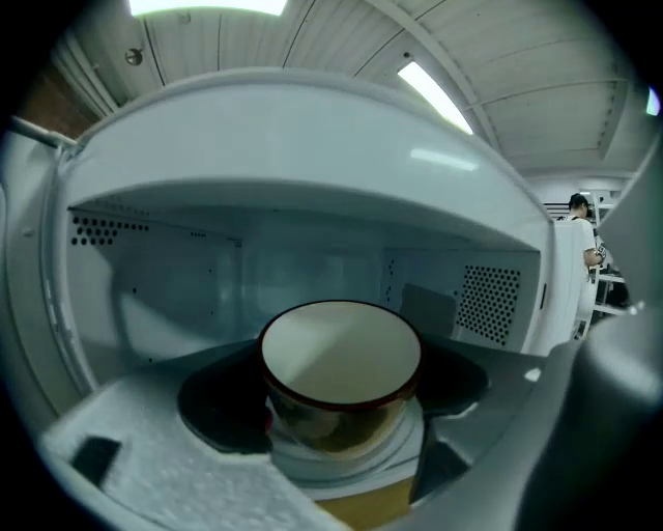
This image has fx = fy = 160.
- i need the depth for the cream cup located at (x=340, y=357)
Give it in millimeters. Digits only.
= 80
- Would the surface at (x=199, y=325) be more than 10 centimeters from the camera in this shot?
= Yes.
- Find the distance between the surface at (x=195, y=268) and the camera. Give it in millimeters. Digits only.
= 153
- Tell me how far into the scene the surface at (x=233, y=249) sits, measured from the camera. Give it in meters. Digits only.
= 0.228
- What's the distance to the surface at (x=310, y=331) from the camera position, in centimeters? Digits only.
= 9.5
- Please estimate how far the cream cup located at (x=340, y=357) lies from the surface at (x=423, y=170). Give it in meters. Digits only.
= 0.092
